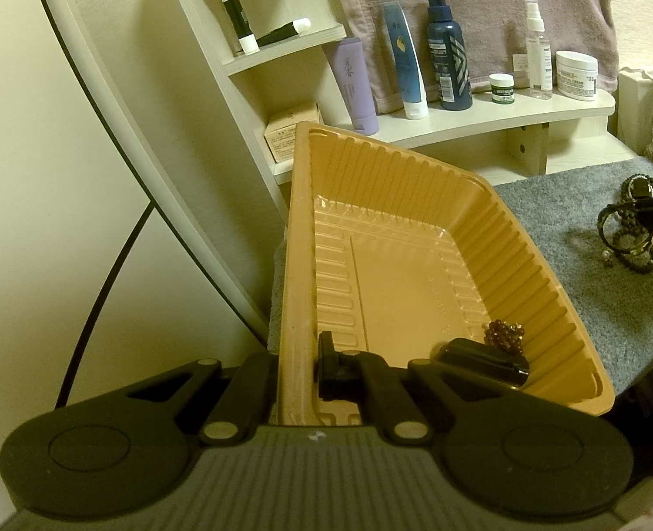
Tell me how much more distant pixel (520, 151) is than pixel (526, 414).
A) 12 in
B) 4 in
C) 7 in
D) 2 in
Answer: A) 12 in
Depth estimate for pixel (329, 131), please.
A) 7 in
B) 5 in
C) 16 in
D) 10 in
Answer: D) 10 in
Estimate the camera's range to pixel (195, 277).
A) 18 in
B) 7 in
C) 11 in
Answer: A) 18 in
Where along the depth axis is pixel (228, 320), counting from the camera?
A) 30 in
B) 21 in
C) 43 in
Answer: B) 21 in
Tell me how far into the scene pixel (319, 176) sits, measured from the camera.
A) 6 in
B) 11 in
Answer: B) 11 in
What's the camera's distance to pixel (488, 221)?
A) 7 in
B) 3 in
C) 11 in
D) 4 in
Answer: C) 11 in
